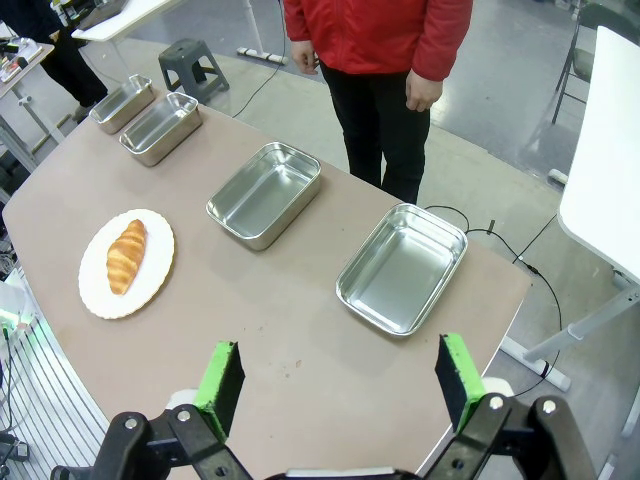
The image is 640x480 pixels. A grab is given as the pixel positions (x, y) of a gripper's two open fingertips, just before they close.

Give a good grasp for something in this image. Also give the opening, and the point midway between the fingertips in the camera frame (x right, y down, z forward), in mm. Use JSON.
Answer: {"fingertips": [[357, 242], [381, 260]], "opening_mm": 48, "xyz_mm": [73, 7, 545]}

